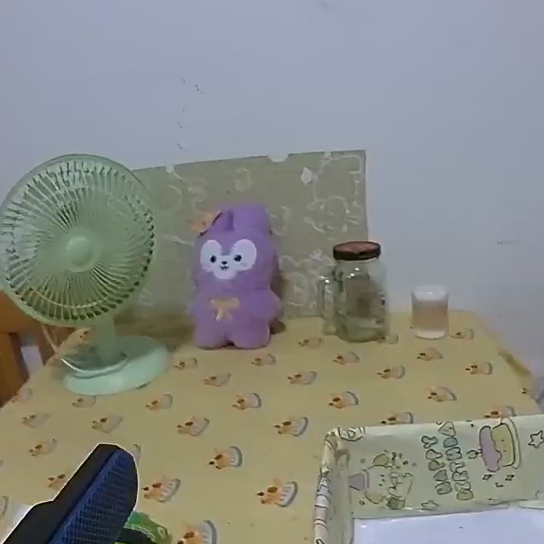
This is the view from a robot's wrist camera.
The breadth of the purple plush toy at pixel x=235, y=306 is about 4.9 inches.
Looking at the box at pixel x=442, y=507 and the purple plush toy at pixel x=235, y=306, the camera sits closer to the box.
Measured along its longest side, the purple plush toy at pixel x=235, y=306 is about 8.8 inches.
